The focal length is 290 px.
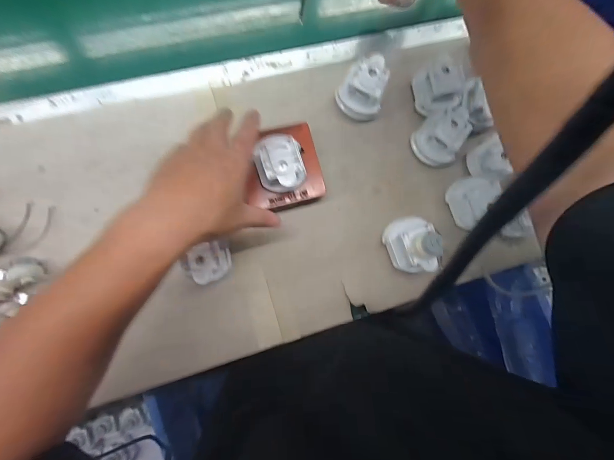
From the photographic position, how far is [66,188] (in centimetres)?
36.0

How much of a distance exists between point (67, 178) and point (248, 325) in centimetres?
29.0

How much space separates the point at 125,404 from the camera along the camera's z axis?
0.756 m

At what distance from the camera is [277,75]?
1.354 ft

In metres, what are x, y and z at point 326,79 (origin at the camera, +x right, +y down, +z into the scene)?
(0.027, -0.214, 0.416)

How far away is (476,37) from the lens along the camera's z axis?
27.3 cm

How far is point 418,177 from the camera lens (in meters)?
0.408

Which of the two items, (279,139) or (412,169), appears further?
(412,169)

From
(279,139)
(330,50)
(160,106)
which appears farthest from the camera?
(330,50)

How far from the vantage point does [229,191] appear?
255mm

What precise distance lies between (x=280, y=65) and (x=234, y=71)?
64 mm

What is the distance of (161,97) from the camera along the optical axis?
1.267ft

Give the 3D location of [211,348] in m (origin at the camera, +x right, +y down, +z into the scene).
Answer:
(-0.111, 0.139, 0.340)

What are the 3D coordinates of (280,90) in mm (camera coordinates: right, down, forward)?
(-38, -199, 414)

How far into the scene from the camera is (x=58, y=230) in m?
0.351

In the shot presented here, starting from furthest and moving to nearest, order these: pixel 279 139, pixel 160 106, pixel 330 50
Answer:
1. pixel 330 50
2. pixel 160 106
3. pixel 279 139

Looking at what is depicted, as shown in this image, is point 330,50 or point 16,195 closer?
point 16,195

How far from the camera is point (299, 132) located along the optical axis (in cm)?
37.4

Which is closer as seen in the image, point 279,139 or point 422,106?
point 279,139

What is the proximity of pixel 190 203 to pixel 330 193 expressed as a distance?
0.728 ft

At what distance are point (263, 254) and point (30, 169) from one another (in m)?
0.303

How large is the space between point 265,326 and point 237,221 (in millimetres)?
161

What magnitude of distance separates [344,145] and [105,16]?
2.793ft
